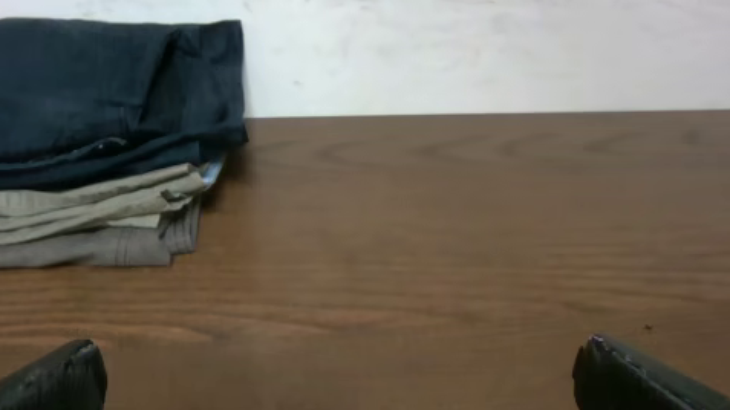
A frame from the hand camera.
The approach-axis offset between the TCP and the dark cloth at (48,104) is 32.9 cm.
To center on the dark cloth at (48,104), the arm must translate left.
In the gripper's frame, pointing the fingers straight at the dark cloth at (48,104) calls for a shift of 24.6 cm left and 4.7 cm down.
